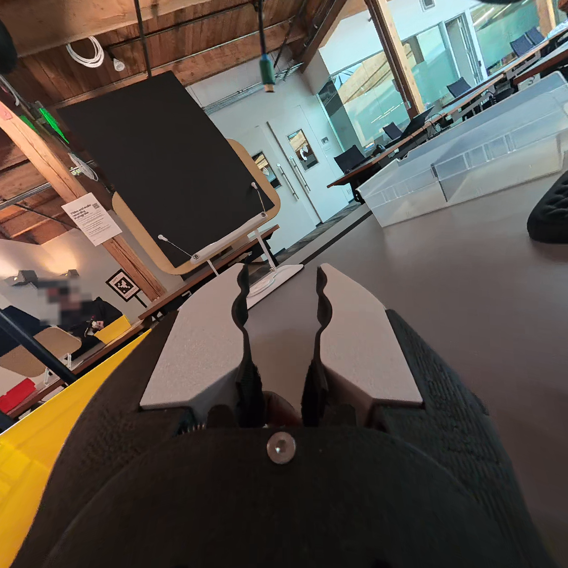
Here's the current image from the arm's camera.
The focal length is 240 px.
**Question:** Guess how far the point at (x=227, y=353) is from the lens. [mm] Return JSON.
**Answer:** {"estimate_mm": 75}

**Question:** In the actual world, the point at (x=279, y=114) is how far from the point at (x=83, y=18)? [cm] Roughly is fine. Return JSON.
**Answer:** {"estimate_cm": 345}

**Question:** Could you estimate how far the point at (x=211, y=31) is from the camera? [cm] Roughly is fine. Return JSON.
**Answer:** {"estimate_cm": 353}

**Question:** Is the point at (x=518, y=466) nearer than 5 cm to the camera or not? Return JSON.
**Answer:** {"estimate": false}

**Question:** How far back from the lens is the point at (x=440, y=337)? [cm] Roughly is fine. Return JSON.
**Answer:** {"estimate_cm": 20}

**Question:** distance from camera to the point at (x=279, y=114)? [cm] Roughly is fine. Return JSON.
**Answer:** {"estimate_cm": 500}

